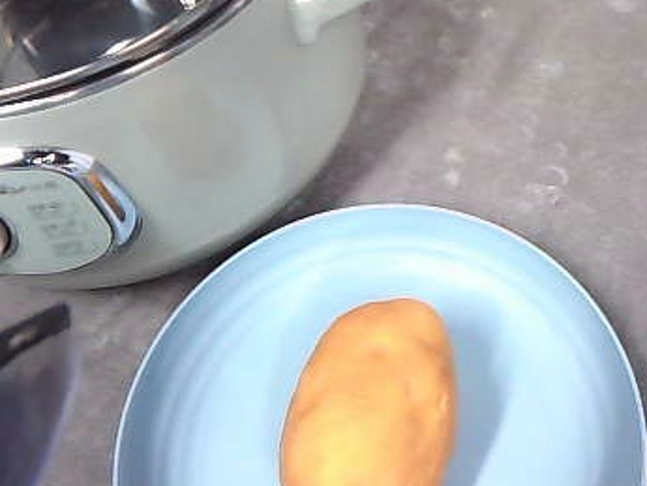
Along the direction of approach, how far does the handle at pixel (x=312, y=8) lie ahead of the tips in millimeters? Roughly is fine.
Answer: Around 219 mm forward.
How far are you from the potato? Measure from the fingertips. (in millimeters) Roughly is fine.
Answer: Around 163 mm, I'd say.
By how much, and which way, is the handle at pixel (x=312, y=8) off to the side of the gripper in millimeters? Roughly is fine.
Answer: Maybe 24 mm to the left.
